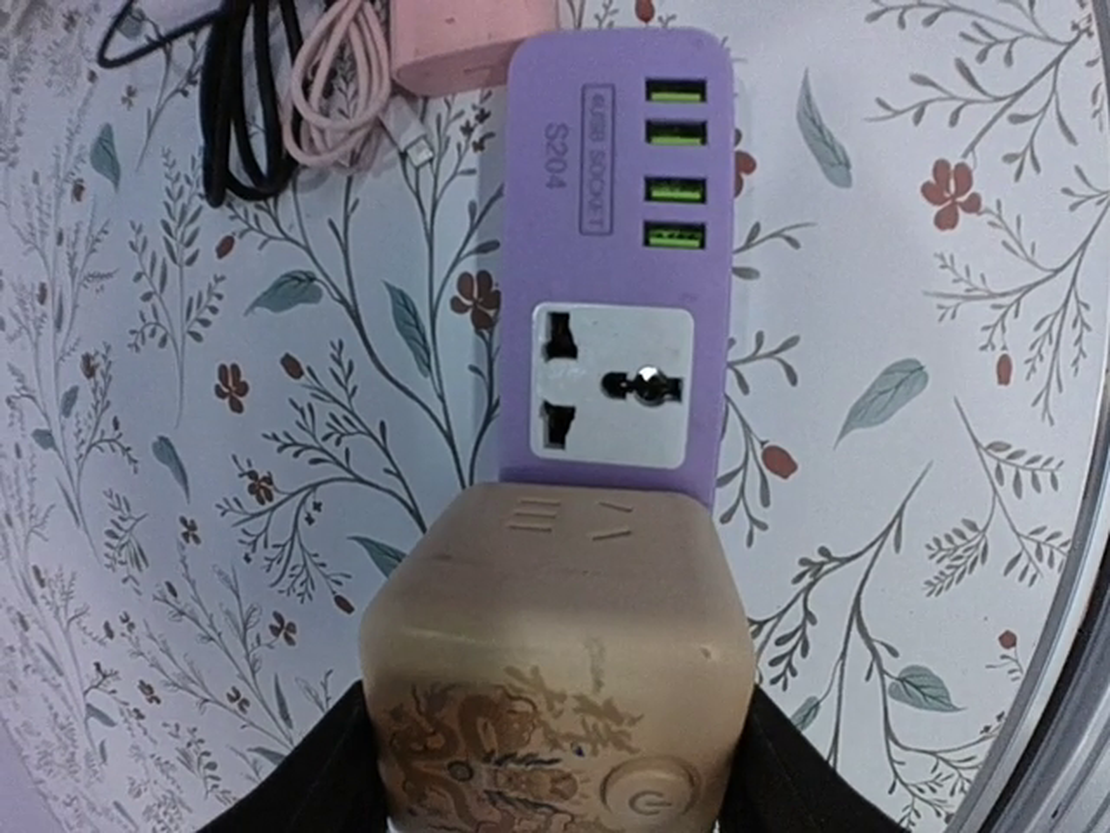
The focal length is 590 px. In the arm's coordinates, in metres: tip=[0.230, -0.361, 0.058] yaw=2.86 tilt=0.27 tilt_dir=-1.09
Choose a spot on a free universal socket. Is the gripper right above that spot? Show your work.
Free universal socket: at (607, 386)
Going straight down, the gripper lands at: (552, 714)
Error right in the picture ~ 0.003 m
Error up in the picture ~ 0.048 m
Picture right, in the arm's axes = (cos(yaw), sin(yaw)) = (cos(2.86), sin(2.86)) = (-0.961, 0.278)
Picture up, in the arm's axes = (-sin(yaw), cos(yaw)) = (-0.278, -0.961)
Move = error right * picture right + error up * picture up = 0.003 * (-0.961, 0.278) + 0.048 * (-0.278, -0.961) = (-0.016, -0.045) m
Target = tip + move = (0.230, -0.361) + (-0.016, -0.045) = (0.214, -0.406) m
Length of the move = sqrt((-0.016)**2 + (-0.045)**2) = 0.048 m
Lined up (within 0.02 m)? 0.048 >= 0.02, so no
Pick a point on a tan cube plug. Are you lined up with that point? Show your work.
Tan cube plug: at (555, 677)
Going straight down, the gripper lands at: (552, 714)
Error right in the picture ~ 0.004 m
Error up in the picture ~ 0.023 m
Picture right, in the arm's axes = (cos(yaw), sin(yaw)) = (cos(2.86), sin(2.86)) = (-0.961, 0.278)
Picture up, in the arm's axes = (-sin(yaw), cos(yaw)) = (-0.278, -0.961)
Move = error right * picture right + error up * picture up = 0.004 * (-0.961, 0.278) + 0.023 * (-0.278, -0.961) = (-0.010, -0.021) m
Target = tip + move = (0.230, -0.361) + (-0.010, -0.021) = (0.220, -0.382) m
Length of the move = sqrt((-0.010)**2 + (-0.021)**2) = 0.023 m
Lined up (within 0.02 m)? 0.023 >= 0.02, so no
